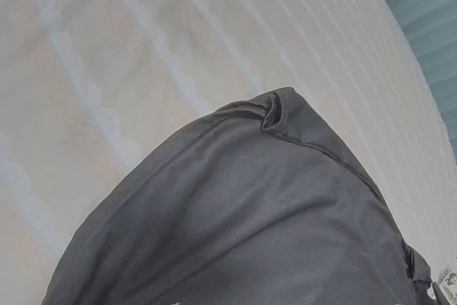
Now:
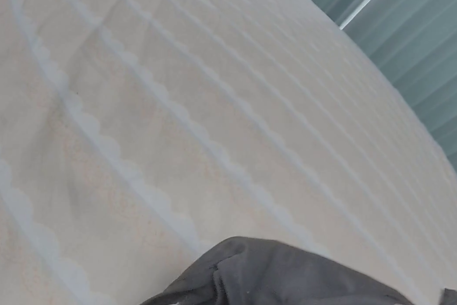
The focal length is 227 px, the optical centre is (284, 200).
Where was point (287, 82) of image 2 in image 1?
[328, 23]
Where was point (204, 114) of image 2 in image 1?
[272, 24]
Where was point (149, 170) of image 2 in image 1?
[238, 44]
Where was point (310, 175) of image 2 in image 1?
[335, 89]
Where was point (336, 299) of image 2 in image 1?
[340, 168]
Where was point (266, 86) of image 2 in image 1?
[314, 21]
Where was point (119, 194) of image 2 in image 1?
[220, 50]
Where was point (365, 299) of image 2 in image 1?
[358, 181]
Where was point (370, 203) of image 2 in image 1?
[373, 128]
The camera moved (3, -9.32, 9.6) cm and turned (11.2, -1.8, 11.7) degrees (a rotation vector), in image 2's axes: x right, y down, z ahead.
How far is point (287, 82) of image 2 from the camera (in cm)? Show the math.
Match in image 1: (328, 23)
Lens distortion: too large to triangulate
Estimated depth ~ 33.9 cm
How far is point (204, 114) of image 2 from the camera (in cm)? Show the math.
Match in image 1: (272, 24)
Lens distortion: too large to triangulate
Estimated depth ~ 21.3 cm
